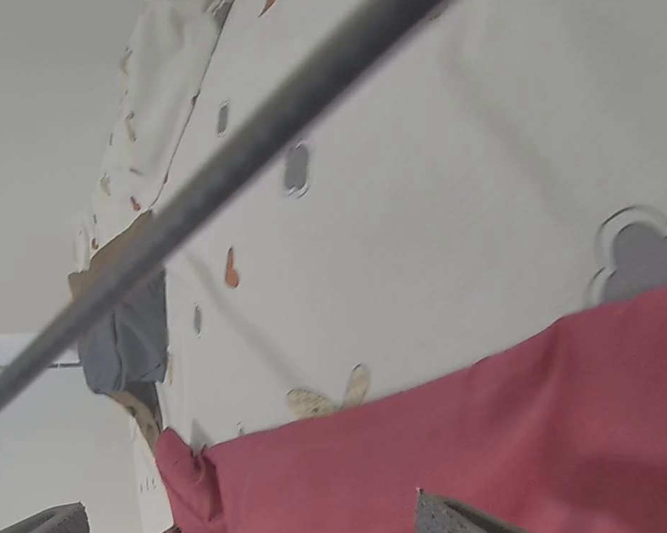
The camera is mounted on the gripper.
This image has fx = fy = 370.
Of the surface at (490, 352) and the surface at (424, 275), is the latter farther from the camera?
yes
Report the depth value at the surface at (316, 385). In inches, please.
9.3 inches
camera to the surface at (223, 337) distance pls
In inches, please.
14.7 inches
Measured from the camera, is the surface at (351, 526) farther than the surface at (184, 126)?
no
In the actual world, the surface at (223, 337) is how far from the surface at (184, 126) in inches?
14.8 inches
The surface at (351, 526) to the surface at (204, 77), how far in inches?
21.6 inches
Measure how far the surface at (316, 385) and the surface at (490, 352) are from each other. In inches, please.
4.9 inches
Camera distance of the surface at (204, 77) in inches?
19.1 inches
